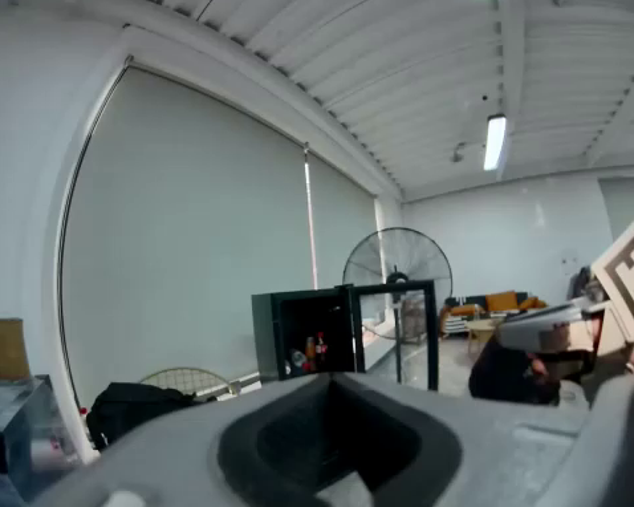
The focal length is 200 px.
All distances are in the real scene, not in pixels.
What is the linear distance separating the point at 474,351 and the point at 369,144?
2882 mm

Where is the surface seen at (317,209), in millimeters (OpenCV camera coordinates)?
(6, -454, 2016)

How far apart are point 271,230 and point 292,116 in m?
1.125

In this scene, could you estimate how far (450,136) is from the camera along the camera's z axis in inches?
82.82

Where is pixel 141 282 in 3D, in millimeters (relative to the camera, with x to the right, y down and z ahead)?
(-895, 122, 818)

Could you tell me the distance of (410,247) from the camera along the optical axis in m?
1.270

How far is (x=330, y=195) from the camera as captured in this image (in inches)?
88.09

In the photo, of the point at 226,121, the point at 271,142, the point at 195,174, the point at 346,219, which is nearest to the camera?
the point at 195,174

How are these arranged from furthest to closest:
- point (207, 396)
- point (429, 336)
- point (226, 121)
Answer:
1. point (226, 121)
2. point (207, 396)
3. point (429, 336)

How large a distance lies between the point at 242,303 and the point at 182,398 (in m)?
0.724

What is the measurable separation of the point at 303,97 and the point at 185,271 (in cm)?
177.0

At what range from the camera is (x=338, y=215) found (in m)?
2.304

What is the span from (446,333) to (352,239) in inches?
80.09

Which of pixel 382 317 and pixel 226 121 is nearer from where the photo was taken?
pixel 382 317

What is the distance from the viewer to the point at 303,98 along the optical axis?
63.96 inches

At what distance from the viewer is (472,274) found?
2.822 meters

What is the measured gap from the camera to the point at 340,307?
2.907 feet

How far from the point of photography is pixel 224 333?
1104 mm

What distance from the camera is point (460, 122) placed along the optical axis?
184.8 centimetres

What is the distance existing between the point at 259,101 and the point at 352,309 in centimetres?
177.2

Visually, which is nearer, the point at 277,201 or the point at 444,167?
the point at 277,201

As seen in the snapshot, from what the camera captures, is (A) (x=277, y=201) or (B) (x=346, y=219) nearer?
(A) (x=277, y=201)

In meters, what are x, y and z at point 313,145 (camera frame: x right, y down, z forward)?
(-0.039, -1.158, 2.020)
